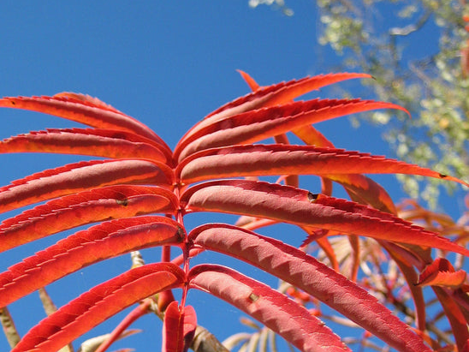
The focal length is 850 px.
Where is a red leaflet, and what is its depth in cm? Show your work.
Position in the image: (292, 163)
Opposite edges: (181, 163), (461, 181)
Size in the image = √((461 - 181)² + (181 - 163)²) = 281 px
Real size ≈ 8.5 cm
Depth = focal length × real size / size in the image = 850 × 8.5 / 281 = 25.7 cm
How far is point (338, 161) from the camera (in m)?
0.25
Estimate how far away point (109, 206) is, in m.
0.26
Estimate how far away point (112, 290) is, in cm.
24.2
